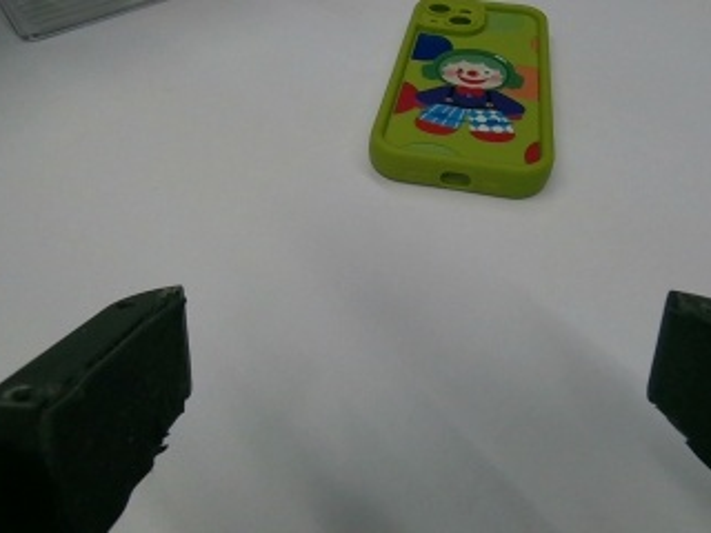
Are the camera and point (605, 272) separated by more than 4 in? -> Yes
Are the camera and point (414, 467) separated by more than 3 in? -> Yes
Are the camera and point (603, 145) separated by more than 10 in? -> No
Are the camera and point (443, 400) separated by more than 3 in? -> Yes
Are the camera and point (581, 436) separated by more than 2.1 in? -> Yes
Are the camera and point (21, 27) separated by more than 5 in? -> Yes
